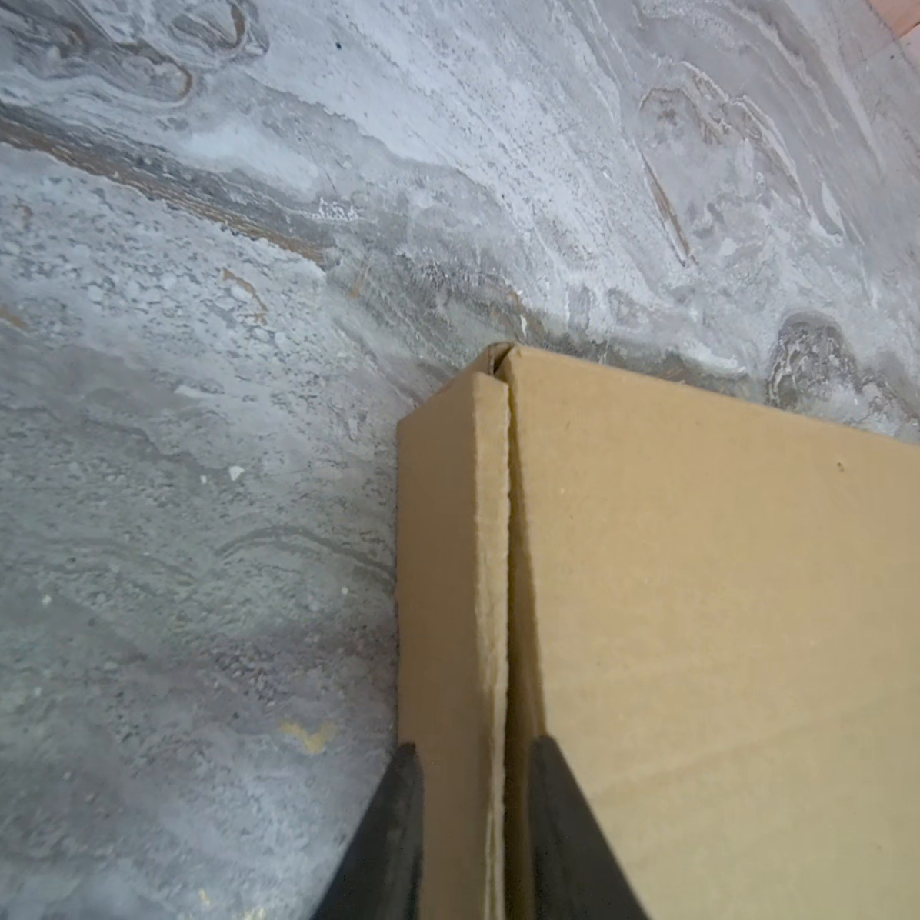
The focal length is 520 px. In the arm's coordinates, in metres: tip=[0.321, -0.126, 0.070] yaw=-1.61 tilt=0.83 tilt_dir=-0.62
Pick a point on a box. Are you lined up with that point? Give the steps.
Box: at (692, 585)
Spot straight below the gripper: (358, 707)
Offset right in the picture: about 0.074 m
Offset up in the picture: about 0.031 m
Picture right, in the arm's axes = (cos(yaw), sin(yaw)) = (cos(-1.61), sin(-1.61)) = (-0.039, -0.999)
Picture up, in the arm's axes = (-sin(yaw), cos(yaw)) = (0.999, -0.039)
Move = offset right * picture right + offset up * picture up = 0.074 * (-0.039, -0.999) + 0.031 * (0.999, -0.039) = (0.028, -0.075) m
New position = tip + move = (0.321, -0.126) + (0.028, -0.075) = (0.349, -0.201) m
Length of the move = sqrt(0.028^2 + (-0.075)^2) = 0.080 m
Lined up (within 0.02 m)? 0.080 >= 0.02, so no
